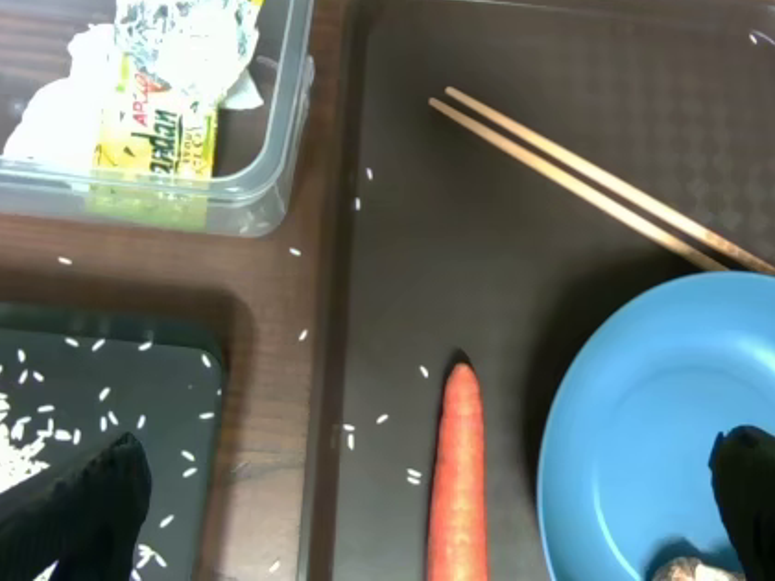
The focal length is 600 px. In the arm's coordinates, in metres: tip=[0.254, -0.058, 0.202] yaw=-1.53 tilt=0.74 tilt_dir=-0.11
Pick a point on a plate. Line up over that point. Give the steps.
Plate: at (729, 351)
Going straight down, the gripper lands at: (371, 431)
Gap right in the picture: about 0.185 m
Gap up in the picture: about 0.041 m
Picture right, in the arm's axes = (cos(yaw), sin(yaw)) = (cos(-1.53), sin(-1.53)) = (0.041, -0.999)
Picture up, in the arm's axes = (-sin(yaw), cos(yaw)) = (0.999, 0.041)
Move = gap right * picture right + gap up * picture up = 0.185 * (0.041, -0.999) + 0.041 * (0.999, 0.041) = (0.049, -0.183) m
Goal = tip + move = (0.254, -0.058) + (0.049, -0.183) = (0.303, -0.241) m
Length of the move = sqrt(0.049^2 + (-0.183)^2) = 0.189 m
Lined up before the move (within 0.02 m)? 0.189 >= 0.02, so no
